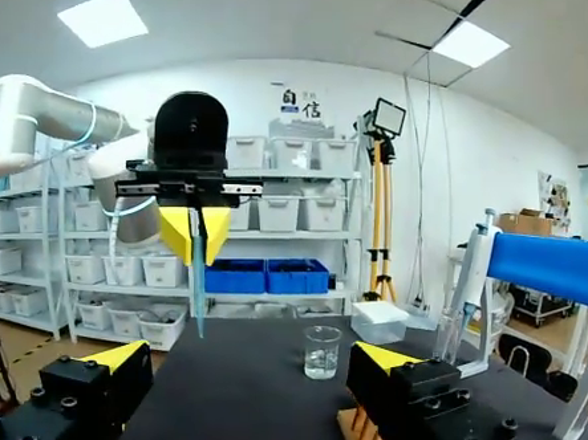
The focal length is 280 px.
Between pixel 33,316 and pixel 459,194, which is further from where the shot was taken? Tell me briefly.
Looking at pixel 459,194 and pixel 33,316, the one further back is pixel 459,194.
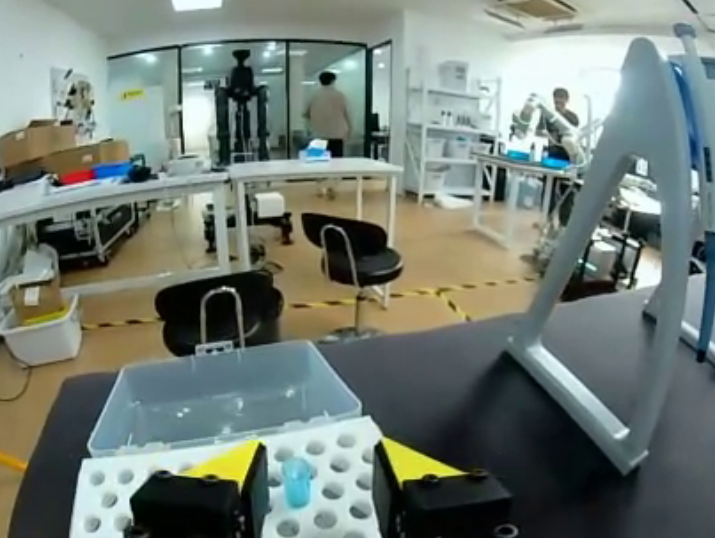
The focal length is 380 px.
Between pixel 52,441 and pixel 176,79, which is further from where the shot was taken? Tell me briefly.
Looking at pixel 176,79 and pixel 52,441, the one further back is pixel 176,79.
